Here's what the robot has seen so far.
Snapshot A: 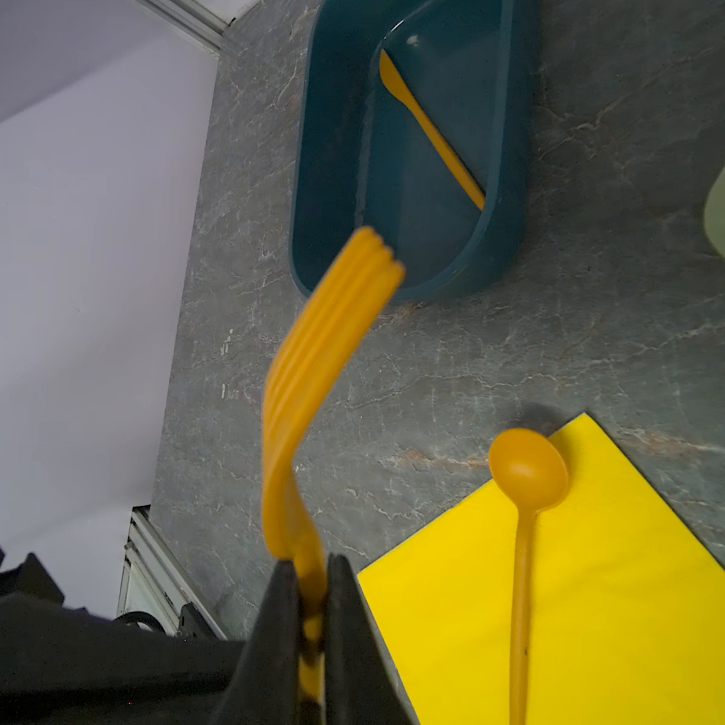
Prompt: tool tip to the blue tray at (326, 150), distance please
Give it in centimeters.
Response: 31.6 centimeters.

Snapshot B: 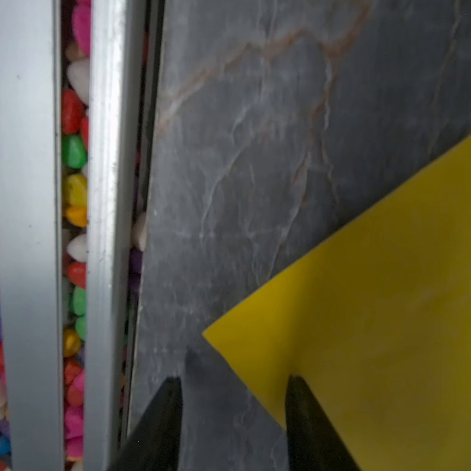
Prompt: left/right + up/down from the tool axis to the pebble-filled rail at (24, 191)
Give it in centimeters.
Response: Left 6.0 centimeters, then up 5.3 centimeters.

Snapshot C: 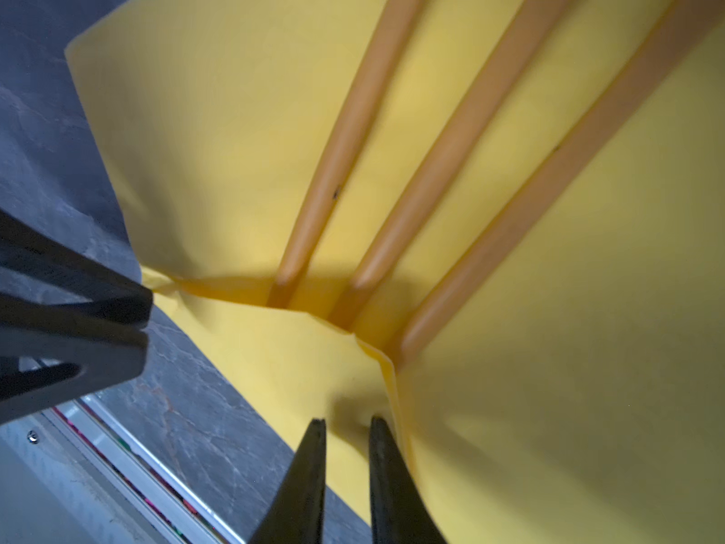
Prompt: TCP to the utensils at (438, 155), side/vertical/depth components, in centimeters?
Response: Right 2.4 centimeters, then up 7.5 centimeters, then forward 1.8 centimeters.

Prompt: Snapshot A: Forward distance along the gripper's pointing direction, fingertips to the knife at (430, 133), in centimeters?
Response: 27.7 centimeters.

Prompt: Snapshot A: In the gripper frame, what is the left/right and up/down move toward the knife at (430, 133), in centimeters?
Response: Right 9.4 centimeters, then up 8.1 centimeters.

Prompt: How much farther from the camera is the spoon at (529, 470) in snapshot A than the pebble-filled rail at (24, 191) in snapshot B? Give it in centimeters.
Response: 12.8 centimeters.

